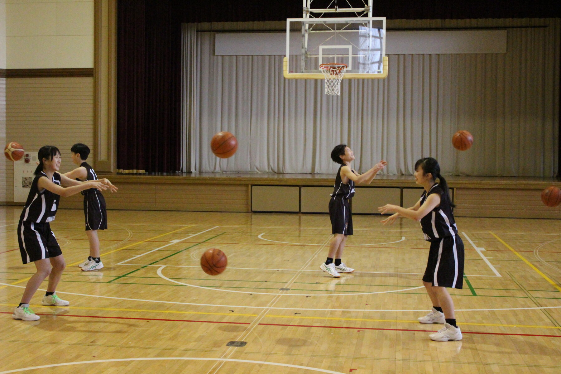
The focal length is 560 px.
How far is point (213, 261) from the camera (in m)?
4.945
